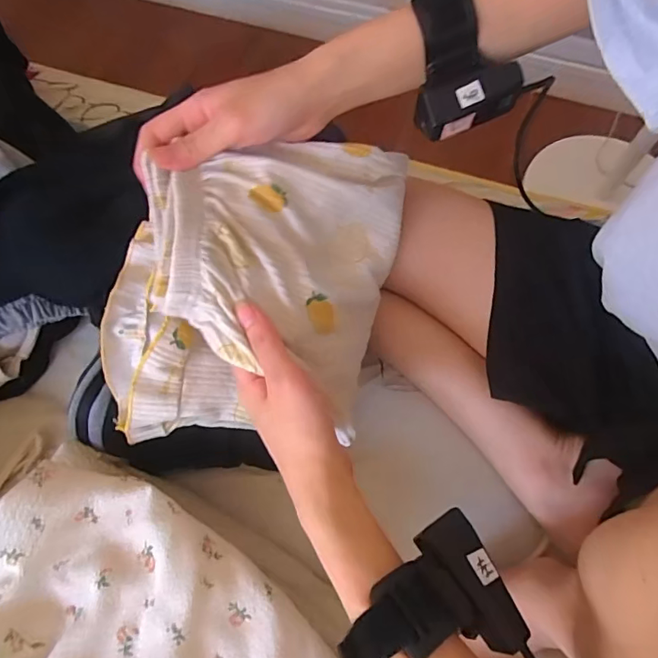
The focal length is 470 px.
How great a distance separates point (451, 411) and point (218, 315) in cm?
26.9

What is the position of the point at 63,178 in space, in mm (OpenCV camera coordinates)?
(-236, -134, 416)

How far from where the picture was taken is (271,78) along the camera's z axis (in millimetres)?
309

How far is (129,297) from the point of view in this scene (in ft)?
1.182

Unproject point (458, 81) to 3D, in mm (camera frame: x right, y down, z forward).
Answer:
(86, -164, 311)

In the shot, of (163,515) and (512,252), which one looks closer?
(163,515)

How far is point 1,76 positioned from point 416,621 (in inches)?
24.23

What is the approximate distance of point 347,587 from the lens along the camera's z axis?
0.748 feet

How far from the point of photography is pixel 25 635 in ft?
0.959

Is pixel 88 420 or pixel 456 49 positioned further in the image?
pixel 88 420

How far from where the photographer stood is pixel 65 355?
18.94 inches

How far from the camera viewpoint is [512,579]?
14.77 inches

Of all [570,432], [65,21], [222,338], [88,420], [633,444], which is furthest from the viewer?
[65,21]

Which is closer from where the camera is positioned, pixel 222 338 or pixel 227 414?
pixel 222 338

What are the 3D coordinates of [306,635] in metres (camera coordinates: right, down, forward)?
(-0.014, 0.194, 0.296)

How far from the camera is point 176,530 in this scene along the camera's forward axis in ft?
1.040

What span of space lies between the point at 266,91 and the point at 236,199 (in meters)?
0.072

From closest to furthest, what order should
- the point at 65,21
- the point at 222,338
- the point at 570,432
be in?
the point at 222,338
the point at 570,432
the point at 65,21

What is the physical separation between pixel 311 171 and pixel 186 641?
1.030 feet

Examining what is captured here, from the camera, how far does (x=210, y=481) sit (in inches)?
16.94

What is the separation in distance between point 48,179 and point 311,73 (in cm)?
26.0

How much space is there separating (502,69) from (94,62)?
1.531 m

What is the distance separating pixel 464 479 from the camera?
0.448m
